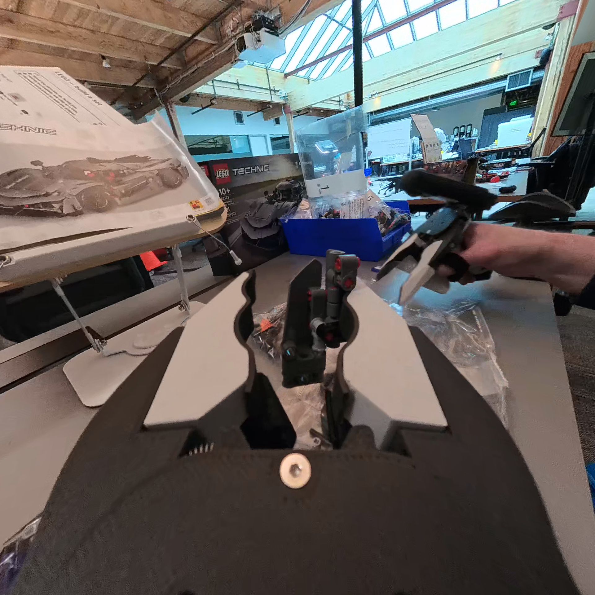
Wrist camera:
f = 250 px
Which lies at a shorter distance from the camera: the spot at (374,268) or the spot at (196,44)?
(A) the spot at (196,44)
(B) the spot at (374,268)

(B)

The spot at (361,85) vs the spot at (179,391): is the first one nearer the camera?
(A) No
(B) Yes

(A)

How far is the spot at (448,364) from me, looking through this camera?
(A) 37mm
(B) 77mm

(B)

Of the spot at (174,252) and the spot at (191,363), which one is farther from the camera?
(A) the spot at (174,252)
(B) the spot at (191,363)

(A)

